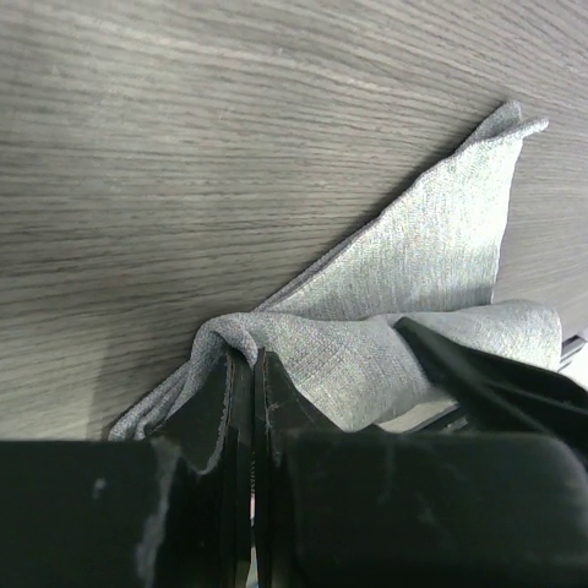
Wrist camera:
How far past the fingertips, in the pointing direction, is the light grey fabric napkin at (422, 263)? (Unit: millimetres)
That'd be 58 millimetres.
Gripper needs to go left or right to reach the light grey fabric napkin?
Right, judging by the image.
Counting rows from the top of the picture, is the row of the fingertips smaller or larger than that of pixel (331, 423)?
The row number is smaller for the fingertips.
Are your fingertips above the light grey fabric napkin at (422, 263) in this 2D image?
No.
